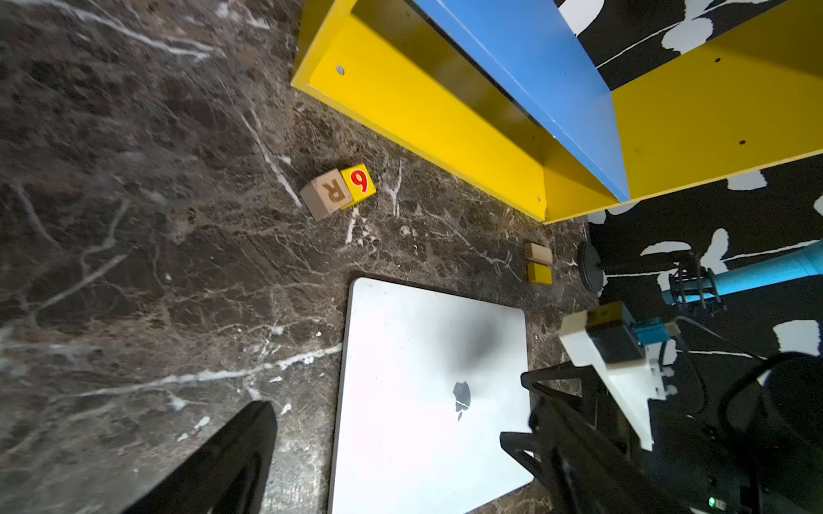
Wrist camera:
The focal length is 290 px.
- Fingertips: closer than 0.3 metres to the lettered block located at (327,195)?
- yes
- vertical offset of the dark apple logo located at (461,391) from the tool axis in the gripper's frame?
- down 20.5 centimetres
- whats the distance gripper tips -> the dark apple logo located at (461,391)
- approximately 27.5 centimetres
